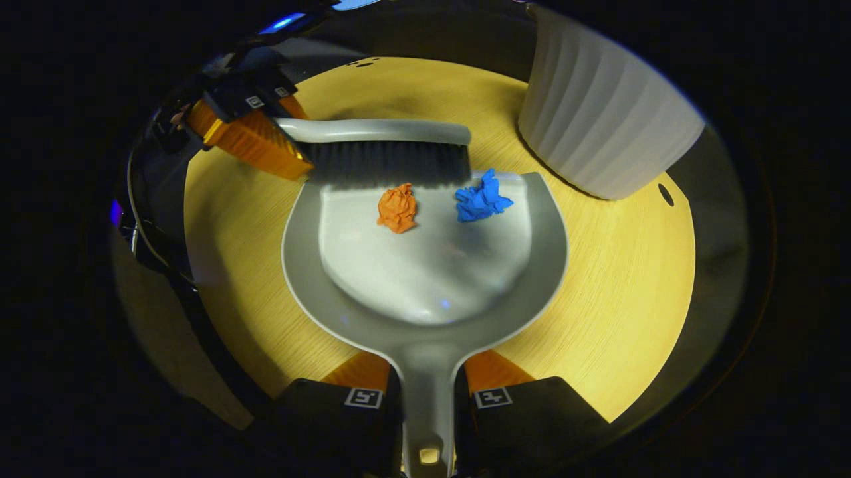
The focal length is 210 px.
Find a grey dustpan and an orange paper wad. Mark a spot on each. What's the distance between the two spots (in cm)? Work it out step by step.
Grey dustpan: pixel (425, 265), depth ≈ 17.9 cm
Orange paper wad: pixel (398, 207), depth ≈ 17.9 cm
Offset across the image ≈ 6.1 cm
Depth offset = 17.9 − 17.9 = 0.0 cm
Straight-line distance = √(offset across the image² + depth offset²) = √(6.1² + 0.0²) = 6.1 cm
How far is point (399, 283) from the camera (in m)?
0.173
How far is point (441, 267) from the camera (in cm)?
17.8
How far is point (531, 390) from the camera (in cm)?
6.2
